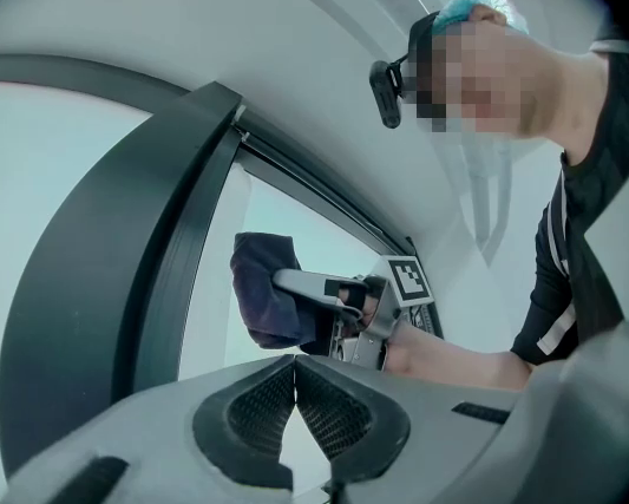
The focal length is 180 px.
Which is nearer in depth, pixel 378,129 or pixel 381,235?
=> Pixel 378,129
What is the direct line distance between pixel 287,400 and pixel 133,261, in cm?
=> Roughly 14.3 centimeters
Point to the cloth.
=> 267,289
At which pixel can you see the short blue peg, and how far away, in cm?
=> No short blue peg in view
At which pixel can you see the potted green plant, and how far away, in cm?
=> Potted green plant not visible
